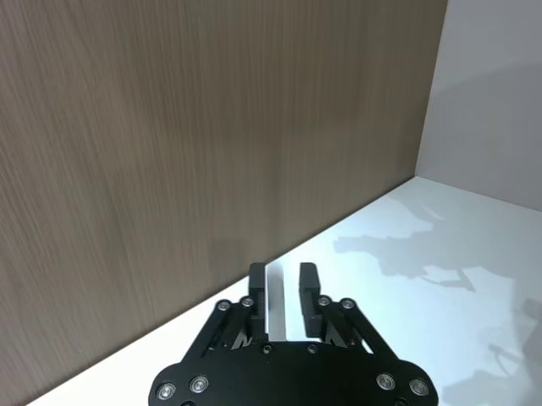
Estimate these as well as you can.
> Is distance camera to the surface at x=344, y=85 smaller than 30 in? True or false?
True
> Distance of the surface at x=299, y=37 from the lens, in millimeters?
~401 mm
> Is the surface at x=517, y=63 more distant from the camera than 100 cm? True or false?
False
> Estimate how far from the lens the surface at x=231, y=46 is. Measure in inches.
~13.4 in
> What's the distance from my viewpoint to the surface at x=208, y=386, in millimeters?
~119 mm
